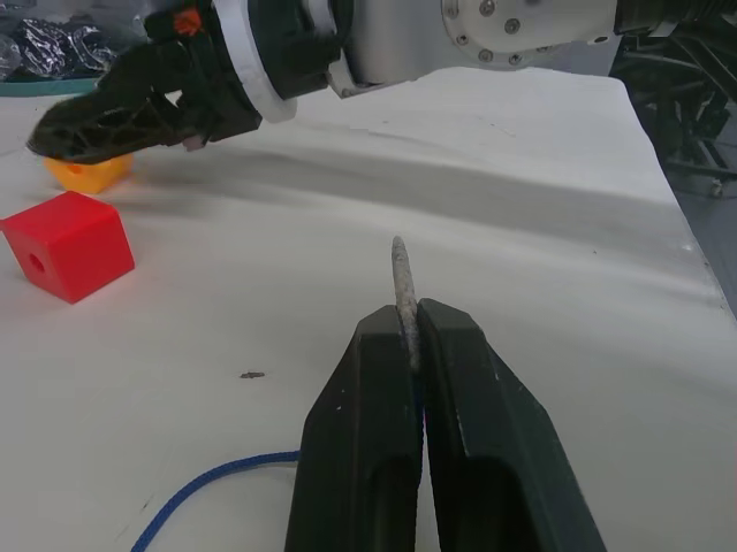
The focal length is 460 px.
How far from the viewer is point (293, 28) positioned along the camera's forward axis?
0.600 ft

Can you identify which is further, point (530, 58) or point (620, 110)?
point (620, 110)

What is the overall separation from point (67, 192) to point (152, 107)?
0.05 metres

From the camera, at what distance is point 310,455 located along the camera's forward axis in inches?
2.50

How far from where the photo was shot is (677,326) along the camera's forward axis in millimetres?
177

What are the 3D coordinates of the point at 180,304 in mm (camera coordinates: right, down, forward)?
(-73, 12, 176)

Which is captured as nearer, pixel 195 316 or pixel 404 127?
pixel 195 316

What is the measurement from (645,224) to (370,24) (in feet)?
0.58

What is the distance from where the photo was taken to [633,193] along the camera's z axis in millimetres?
272

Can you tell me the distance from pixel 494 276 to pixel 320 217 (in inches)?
3.55

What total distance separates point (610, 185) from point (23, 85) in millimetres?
485

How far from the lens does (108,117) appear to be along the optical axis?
7.87 inches

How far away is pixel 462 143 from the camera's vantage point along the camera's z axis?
0.32 metres

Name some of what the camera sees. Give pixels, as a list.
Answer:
- dark-blue lace [207, 476]

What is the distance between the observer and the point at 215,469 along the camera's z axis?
0.12m

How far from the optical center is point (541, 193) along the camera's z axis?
0.27 m

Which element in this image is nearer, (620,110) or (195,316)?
(195,316)

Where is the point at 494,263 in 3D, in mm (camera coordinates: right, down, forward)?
(57, -5, 205)
